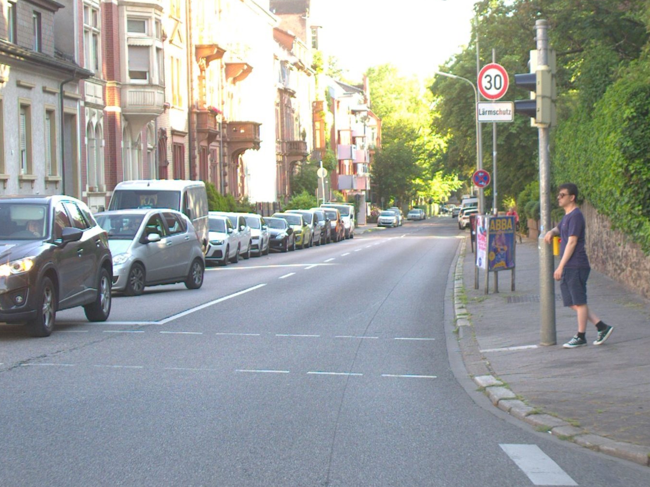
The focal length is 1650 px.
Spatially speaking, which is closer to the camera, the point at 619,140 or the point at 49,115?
the point at 619,140

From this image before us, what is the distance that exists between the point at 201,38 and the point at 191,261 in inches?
1724

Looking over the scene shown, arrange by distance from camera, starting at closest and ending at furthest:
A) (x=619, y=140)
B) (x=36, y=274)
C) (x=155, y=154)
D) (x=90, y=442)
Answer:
(x=90, y=442)
(x=36, y=274)
(x=619, y=140)
(x=155, y=154)

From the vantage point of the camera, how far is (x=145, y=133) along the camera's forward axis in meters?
59.8

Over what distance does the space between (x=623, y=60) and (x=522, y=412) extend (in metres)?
17.8

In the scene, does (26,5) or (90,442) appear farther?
(26,5)

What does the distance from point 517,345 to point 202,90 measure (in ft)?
185

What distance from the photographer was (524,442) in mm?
10955

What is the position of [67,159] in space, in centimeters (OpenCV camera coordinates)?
(-781, -254, 4993)

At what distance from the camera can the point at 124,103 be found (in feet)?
188

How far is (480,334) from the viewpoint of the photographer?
19.6 meters

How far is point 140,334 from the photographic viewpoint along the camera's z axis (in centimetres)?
1924

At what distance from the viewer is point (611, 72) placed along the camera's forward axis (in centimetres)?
2926

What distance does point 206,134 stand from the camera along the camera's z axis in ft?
241

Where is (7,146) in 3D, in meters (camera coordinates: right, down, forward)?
(-8.37, -2.56, 43.44)

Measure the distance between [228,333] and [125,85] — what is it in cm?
3869

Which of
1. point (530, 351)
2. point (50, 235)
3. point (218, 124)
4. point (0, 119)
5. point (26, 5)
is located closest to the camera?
point (530, 351)

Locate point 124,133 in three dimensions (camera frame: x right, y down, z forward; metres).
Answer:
(-6.99, -3.83, 57.27)

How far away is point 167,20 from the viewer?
59.2m

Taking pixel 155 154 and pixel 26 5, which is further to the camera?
pixel 155 154

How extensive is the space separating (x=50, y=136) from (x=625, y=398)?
1444 inches

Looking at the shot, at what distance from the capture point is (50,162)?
156ft

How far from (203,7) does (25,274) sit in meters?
56.0
